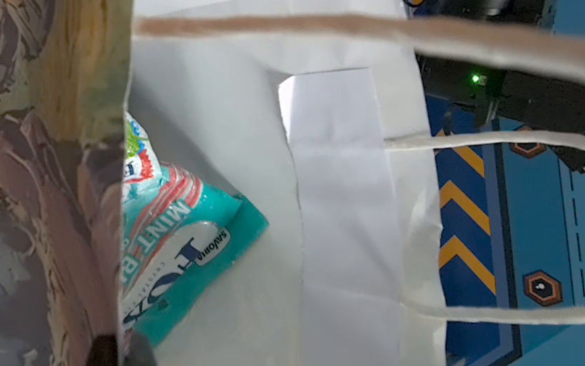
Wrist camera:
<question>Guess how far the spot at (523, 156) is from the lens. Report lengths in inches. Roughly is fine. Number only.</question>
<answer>35</answer>
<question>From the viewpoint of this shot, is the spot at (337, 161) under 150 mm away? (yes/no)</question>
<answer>No</answer>
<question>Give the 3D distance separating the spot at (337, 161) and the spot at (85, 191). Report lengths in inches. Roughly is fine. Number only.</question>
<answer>8</answer>
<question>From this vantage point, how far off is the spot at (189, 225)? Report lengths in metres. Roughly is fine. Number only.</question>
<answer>0.26</answer>
